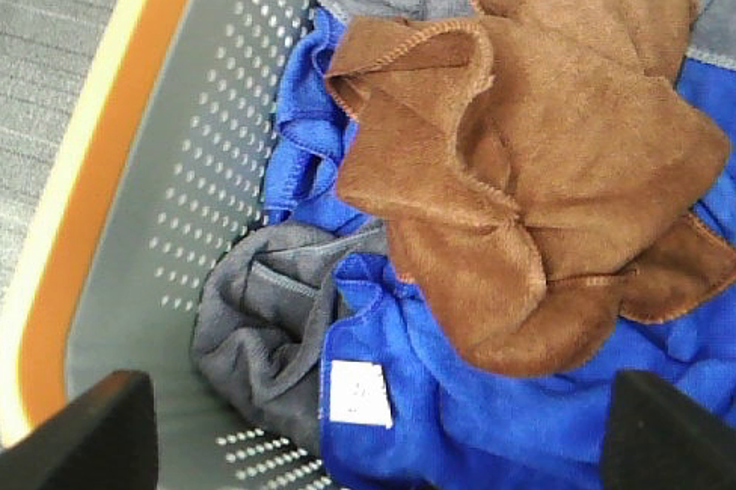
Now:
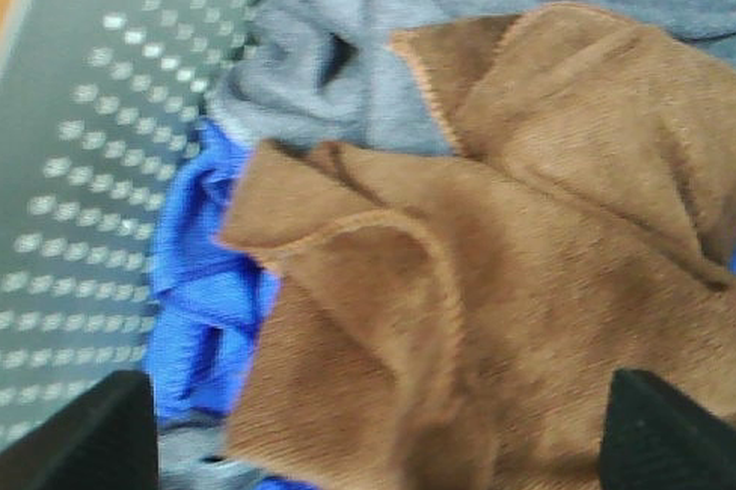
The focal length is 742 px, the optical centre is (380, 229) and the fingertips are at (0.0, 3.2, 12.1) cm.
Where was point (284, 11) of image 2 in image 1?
out of view
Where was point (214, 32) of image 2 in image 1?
out of view
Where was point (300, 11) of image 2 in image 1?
out of view
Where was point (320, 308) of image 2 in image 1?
[398, 103]
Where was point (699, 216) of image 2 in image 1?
[644, 57]
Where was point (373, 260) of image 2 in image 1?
[434, 68]
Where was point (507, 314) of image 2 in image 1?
[518, 109]
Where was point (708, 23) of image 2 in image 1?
out of view
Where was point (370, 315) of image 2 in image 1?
[431, 103]
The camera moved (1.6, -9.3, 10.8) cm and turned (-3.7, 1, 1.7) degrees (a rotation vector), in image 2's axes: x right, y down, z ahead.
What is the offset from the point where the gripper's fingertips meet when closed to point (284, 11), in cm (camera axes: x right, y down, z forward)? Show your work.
In image 1: out of view, so can't triangulate
Estimated depth: about 24.9 cm
Right of the camera = (x - centre x) * depth / focal length = (284 - 380) * 24.9 / 742 = -3.2 cm
Down from the camera = (y - centre y) * depth / focal length = (11 - 229) * 24.9 / 742 = -7.3 cm
From the fingertips = (right, down, depth) - fingertips = (-3.2, -7.3, 24.9) - (0.0, 3.2, 12.1) = (-3.2, -10.5, 12.8) cm
Between the fingers? no
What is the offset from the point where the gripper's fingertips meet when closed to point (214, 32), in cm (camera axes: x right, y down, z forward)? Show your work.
In image 1: out of view, so can't triangulate
Estimated depth: about 24.0 cm
Right of the camera = (x - centre x) * depth / focal length = (214 - 380) * 24.0 / 742 = -5.4 cm
Down from the camera = (y - centre y) * depth / focal length = (32 - 229) * 24.0 / 742 = -6.4 cm
From the fingertips = (right, down, depth) - fingertips = (-5.4, -6.4, 24.0) - (0.0, 3.2, 12.1) = (-5.4, -9.6, 11.9) cm
Between the fingers? no
